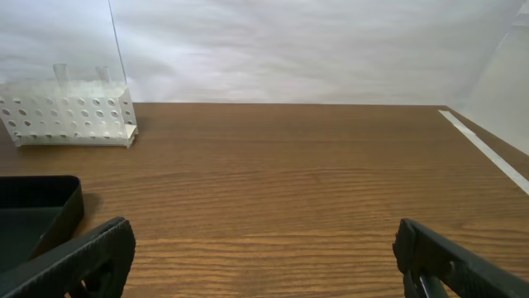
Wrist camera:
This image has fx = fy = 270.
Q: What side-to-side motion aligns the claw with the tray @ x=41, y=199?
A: 27.4 cm left
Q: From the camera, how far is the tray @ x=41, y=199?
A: 31.6 cm
